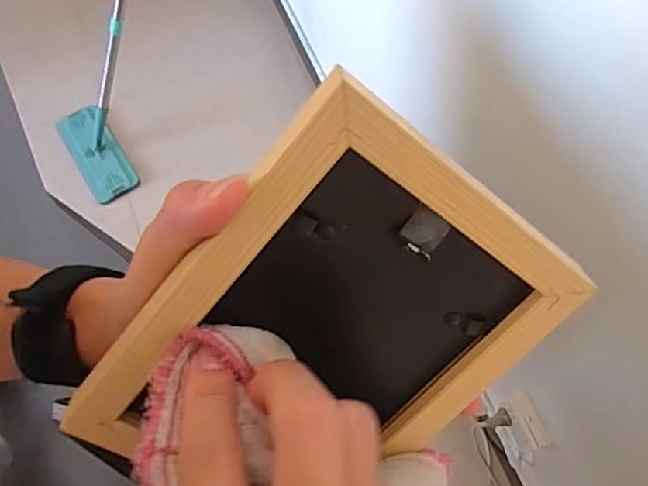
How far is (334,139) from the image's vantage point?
6.30 inches

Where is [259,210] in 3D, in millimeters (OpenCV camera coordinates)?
(-19, -10, 172)

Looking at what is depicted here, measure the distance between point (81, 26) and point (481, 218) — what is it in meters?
2.157

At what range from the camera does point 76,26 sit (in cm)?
200.5

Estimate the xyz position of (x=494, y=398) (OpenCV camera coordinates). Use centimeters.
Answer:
(31.3, 28.4, 101.2)

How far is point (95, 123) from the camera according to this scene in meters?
1.575

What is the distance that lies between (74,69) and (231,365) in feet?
6.879

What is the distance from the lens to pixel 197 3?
1.935 meters

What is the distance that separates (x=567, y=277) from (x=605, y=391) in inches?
33.16

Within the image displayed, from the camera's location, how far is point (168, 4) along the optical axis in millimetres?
1968

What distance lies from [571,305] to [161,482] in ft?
0.472

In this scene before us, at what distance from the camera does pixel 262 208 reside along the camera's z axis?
0.562ft

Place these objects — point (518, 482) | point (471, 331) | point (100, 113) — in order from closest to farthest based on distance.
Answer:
1. point (471, 331)
2. point (518, 482)
3. point (100, 113)

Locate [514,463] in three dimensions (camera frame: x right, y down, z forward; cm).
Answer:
(36.0, 41.6, 104.5)

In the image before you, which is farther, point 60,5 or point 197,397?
point 60,5

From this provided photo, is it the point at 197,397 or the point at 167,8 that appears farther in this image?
the point at 167,8

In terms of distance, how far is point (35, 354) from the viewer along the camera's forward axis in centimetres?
25.9

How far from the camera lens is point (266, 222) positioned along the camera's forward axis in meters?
0.174

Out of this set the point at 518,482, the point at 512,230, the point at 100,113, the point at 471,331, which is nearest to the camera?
the point at 512,230

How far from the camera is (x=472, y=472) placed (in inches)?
47.40

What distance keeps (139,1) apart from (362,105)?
2.100 meters

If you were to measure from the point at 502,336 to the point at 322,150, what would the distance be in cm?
9.8

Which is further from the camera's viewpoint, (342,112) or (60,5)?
(60,5)
